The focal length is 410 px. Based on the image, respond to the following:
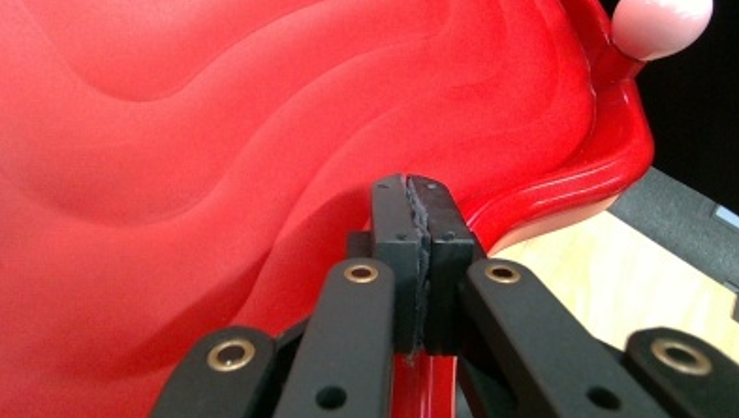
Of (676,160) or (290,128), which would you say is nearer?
(290,128)

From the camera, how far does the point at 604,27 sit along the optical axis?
0.574 feet

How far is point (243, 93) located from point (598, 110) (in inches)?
5.89

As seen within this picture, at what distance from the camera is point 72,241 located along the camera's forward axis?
0.08 metres

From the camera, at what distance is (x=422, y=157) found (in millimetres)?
133

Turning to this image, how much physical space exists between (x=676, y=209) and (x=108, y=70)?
172.9 cm

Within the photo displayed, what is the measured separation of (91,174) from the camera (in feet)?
0.28

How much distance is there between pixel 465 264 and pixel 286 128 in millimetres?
61

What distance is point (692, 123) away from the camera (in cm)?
121.0

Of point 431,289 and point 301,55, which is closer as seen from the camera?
point 431,289

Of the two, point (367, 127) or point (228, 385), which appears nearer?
point (228, 385)

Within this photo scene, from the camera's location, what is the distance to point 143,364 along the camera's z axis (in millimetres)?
87

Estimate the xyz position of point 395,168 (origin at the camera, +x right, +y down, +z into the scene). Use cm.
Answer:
(0.8, -1.3, 12.7)

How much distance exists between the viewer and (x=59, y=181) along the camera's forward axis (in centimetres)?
8.1

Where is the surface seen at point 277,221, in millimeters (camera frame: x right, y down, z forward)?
(-24, 3, 106)

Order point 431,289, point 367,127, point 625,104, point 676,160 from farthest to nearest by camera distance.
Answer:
point 676,160, point 625,104, point 367,127, point 431,289

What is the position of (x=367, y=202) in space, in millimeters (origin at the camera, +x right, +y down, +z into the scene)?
(-1, -2, 110)

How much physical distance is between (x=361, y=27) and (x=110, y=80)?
0.07m

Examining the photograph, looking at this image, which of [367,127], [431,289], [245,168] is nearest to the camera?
[431,289]

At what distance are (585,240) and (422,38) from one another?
0.48 meters

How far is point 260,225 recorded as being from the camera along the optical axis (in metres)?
0.10

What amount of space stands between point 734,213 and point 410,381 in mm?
1756

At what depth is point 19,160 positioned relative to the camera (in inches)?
3.09
